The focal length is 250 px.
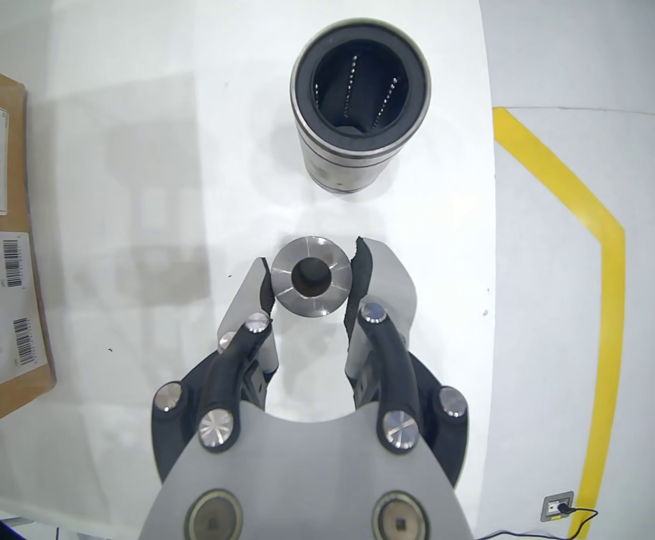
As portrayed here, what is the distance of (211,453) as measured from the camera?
55mm

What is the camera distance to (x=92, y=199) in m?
0.163

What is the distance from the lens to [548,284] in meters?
0.724

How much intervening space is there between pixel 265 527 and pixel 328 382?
5.06 inches

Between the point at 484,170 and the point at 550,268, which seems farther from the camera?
the point at 550,268

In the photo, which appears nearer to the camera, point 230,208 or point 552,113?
point 230,208

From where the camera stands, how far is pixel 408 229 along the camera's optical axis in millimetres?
154

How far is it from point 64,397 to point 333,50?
0.293 meters

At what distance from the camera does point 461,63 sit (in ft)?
0.466

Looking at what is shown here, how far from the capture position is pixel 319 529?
4.3 cm

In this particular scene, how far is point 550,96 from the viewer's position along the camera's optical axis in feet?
2.257

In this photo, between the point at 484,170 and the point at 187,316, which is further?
the point at 187,316

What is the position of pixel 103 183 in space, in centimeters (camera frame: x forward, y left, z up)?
(16.1, 14.7, 5.4)

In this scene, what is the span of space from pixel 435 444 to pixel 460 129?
16.6 cm

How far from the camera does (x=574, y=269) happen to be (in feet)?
2.344

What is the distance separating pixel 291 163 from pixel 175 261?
0.101 metres

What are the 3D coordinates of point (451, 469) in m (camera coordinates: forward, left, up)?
(0.057, -0.034, -0.052)
